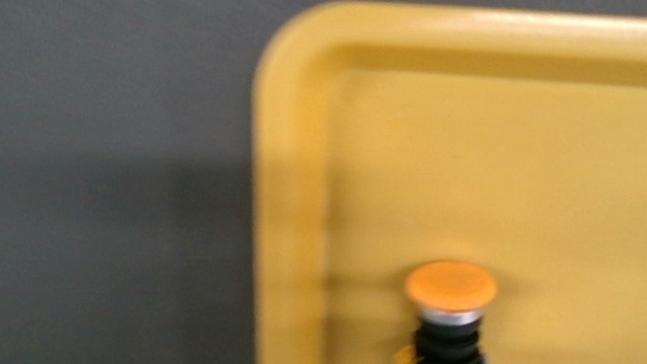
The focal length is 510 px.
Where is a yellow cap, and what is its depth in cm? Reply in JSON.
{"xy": [447, 285], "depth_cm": 22.1}
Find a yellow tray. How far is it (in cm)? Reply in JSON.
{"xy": [579, 155], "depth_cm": 21.8}
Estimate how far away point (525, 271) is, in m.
0.238
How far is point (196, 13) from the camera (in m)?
0.216
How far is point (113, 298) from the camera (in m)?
0.265
